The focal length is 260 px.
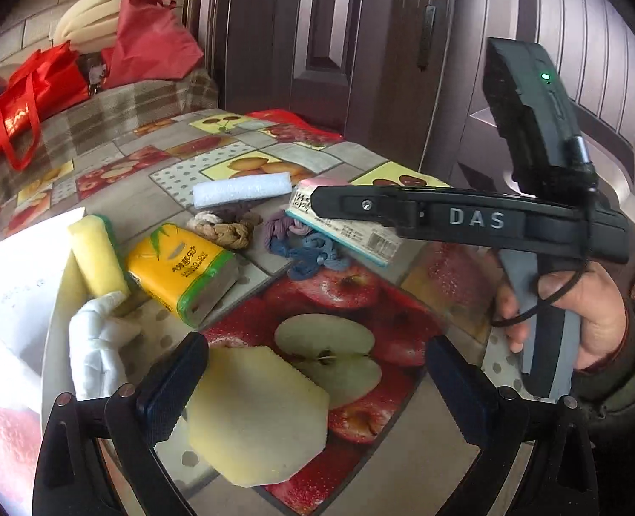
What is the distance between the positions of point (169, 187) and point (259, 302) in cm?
20.7

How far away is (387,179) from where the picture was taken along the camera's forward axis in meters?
0.324

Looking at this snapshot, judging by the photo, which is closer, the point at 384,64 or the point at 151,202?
the point at 151,202

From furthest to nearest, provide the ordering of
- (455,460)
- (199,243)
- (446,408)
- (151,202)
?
(151,202) > (199,243) > (446,408) > (455,460)

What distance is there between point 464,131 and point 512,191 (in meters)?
0.170

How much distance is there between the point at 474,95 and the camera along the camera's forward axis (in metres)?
0.409

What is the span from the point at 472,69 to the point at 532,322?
21.87 inches

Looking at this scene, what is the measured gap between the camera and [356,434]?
0.363ft

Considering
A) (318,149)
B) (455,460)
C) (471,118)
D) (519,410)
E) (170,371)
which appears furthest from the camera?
(471,118)

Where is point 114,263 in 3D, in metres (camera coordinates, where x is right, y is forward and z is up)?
(-0.131, 0.132, -0.002)

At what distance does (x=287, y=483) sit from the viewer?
8.9cm

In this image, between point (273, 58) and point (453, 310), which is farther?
point (273, 58)

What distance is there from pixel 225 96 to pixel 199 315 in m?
0.775

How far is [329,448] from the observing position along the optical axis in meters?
0.104

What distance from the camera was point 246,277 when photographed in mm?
183

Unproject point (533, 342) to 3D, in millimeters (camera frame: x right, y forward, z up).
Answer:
(127, 108, -48)

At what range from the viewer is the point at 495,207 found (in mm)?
74

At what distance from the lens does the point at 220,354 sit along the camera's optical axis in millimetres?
113

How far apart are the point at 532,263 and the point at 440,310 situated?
0.281 ft

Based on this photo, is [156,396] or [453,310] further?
[453,310]

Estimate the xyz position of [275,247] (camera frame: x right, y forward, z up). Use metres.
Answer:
(-0.031, 0.193, 0.007)

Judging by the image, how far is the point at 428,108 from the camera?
39.4cm

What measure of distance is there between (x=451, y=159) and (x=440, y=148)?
37 mm
